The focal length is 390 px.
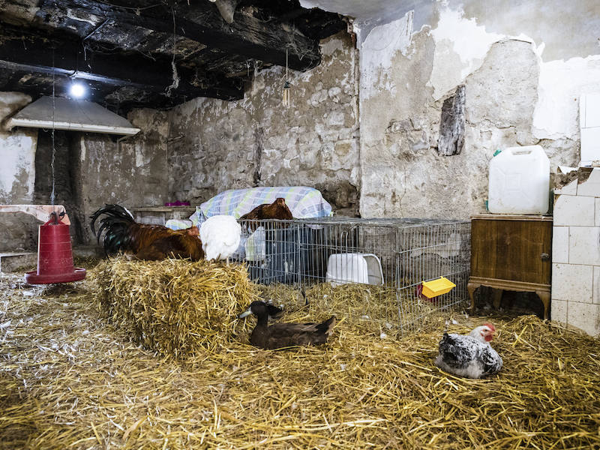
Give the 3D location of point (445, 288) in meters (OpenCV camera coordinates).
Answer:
(1.03, 0.45, 2.70)

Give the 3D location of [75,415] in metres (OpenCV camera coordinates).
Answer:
(-1.01, 0.86, 1.76)

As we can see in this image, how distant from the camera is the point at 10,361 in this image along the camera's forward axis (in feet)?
7.76

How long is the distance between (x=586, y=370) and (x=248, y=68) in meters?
5.25

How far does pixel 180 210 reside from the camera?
6231 millimetres

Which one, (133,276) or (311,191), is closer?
(133,276)

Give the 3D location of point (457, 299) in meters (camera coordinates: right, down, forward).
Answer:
(1.43, 0.67, 3.46)

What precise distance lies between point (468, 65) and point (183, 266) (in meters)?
3.05

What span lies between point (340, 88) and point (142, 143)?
4632mm

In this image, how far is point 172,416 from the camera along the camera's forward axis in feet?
5.69

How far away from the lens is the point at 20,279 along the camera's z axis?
489cm

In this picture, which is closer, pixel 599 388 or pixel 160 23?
pixel 599 388

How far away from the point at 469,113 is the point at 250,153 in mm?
3421

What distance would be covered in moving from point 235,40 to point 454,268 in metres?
3.21

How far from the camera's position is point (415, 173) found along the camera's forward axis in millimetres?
4000

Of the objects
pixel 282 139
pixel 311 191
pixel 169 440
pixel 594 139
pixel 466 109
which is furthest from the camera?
pixel 282 139

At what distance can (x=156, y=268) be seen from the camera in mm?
2698

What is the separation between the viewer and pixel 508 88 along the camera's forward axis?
3.29m

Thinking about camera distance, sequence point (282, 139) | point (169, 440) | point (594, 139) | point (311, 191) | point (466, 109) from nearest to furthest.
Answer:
point (169, 440) < point (594, 139) < point (466, 109) < point (311, 191) < point (282, 139)

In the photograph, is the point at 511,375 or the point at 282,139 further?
the point at 282,139

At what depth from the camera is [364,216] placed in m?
4.50

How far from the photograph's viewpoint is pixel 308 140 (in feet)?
16.8

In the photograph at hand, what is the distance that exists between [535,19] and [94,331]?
168 inches
